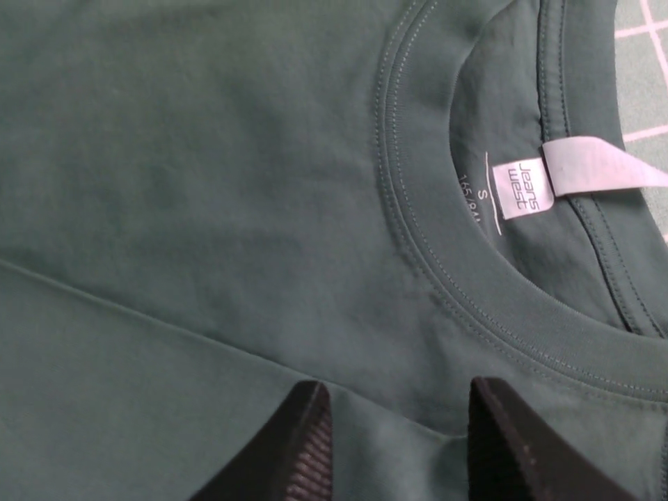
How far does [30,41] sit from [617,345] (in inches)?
9.19

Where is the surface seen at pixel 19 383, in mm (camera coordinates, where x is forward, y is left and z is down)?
(216, 103, 44)

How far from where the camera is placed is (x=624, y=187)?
220mm

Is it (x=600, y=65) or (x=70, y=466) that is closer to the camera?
(x=70, y=466)

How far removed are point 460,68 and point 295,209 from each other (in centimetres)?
8.1

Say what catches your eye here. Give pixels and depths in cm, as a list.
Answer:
- collar (479, 305): 22.1 cm
- white neck label (525, 188): 22.9 cm

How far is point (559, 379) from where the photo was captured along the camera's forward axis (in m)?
0.219

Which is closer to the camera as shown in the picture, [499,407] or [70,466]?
[499,407]

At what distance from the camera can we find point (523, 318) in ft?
0.723

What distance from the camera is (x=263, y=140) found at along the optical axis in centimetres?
23.0

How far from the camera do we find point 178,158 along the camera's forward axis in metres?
0.229

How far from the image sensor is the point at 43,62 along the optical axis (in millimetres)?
231

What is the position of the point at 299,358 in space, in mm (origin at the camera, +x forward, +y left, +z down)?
(221, 12, 38)

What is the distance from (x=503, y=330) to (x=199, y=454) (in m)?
0.113

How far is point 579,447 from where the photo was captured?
216mm

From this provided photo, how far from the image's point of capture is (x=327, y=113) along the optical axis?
23.3 centimetres

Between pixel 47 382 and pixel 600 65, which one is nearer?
pixel 47 382

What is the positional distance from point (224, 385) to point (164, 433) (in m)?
0.025
